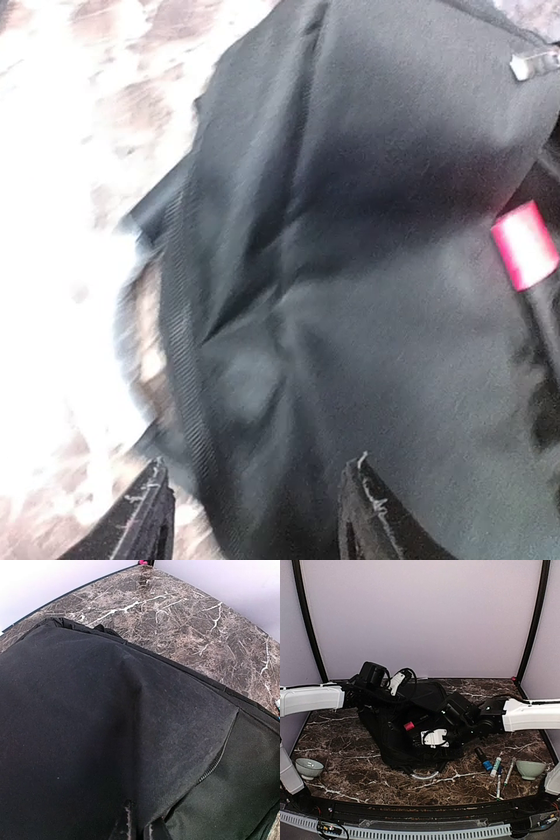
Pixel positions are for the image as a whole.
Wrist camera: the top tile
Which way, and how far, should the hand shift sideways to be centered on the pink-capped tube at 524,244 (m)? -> right: 0.116
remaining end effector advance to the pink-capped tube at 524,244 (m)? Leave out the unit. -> 0.078
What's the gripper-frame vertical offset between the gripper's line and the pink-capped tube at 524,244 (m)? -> up: 0.038
